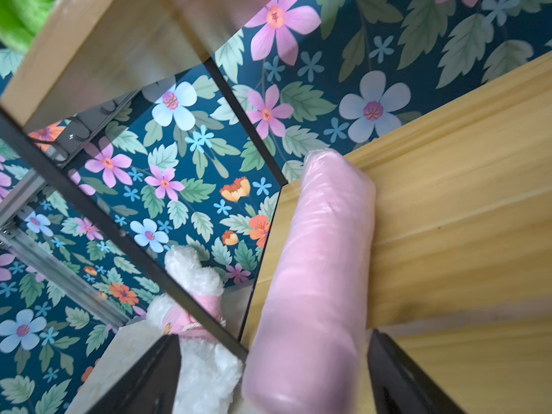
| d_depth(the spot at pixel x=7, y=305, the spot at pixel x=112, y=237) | 46.1 centimeters |
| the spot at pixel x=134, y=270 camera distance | 63.2 centimeters |
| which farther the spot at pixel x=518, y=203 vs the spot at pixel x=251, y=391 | the spot at pixel x=518, y=203 |
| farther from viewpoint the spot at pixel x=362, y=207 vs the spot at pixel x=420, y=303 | the spot at pixel x=362, y=207 |
